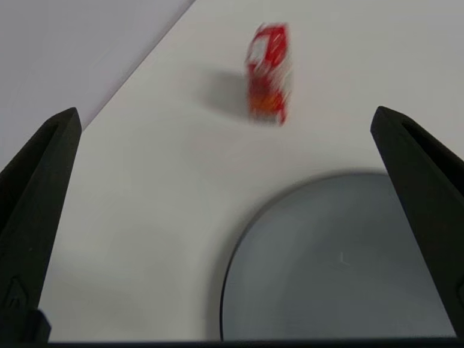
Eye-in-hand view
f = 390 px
1. What is the real-world size of the red carton at its longest, in m?
Approx. 0.097 m
2. Where along the depth axis is the plate, counting from the camera, in m?
Approx. 0.304 m
3. If you stretched a string from the plate @ (334, 258) straight to the red carton @ (269, 72), how long would it be, in m?
Approx. 0.162 m
